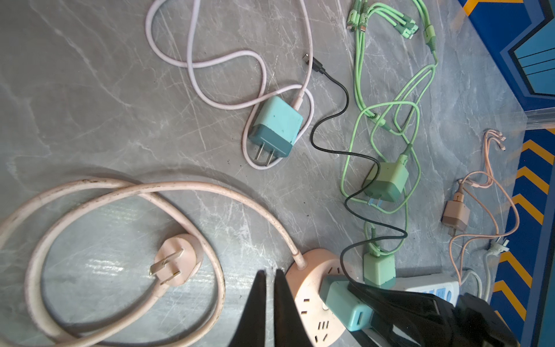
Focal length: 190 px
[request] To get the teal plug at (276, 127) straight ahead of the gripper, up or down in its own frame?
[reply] up
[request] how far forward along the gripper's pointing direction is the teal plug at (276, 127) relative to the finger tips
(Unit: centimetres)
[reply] 12.2
